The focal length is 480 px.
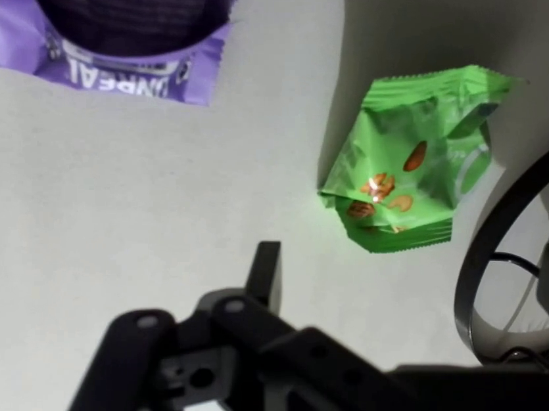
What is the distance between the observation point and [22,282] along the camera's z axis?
0.191m

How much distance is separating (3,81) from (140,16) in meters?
0.049

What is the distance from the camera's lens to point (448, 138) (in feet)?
0.658

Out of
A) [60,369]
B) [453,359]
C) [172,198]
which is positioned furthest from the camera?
[453,359]

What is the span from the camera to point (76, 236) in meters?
0.188

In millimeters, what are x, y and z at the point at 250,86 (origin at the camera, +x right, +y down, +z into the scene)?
(-8, -44, 181)

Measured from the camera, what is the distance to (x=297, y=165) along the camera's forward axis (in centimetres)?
20.4

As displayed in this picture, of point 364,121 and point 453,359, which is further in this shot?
point 453,359

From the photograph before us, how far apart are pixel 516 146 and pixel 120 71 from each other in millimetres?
194

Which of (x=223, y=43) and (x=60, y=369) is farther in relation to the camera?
(x=60, y=369)

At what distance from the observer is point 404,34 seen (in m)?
0.190

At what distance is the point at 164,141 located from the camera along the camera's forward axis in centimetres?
18.1

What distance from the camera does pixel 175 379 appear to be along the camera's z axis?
113 mm

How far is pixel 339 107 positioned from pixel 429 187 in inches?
1.95

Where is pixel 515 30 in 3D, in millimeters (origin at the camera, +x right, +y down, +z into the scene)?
(106, -78, 205)

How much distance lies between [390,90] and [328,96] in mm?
40

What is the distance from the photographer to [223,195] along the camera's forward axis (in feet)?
0.653

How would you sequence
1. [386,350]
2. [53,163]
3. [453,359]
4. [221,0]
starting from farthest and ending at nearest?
[453,359] → [386,350] → [53,163] → [221,0]

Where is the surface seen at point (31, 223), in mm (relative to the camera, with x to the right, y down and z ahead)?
(-86, 6, 180)

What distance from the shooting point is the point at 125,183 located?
18.4 centimetres

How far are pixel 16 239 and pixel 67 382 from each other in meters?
0.075

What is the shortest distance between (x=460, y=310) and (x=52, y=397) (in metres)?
0.219

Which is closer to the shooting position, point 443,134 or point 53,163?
point 53,163
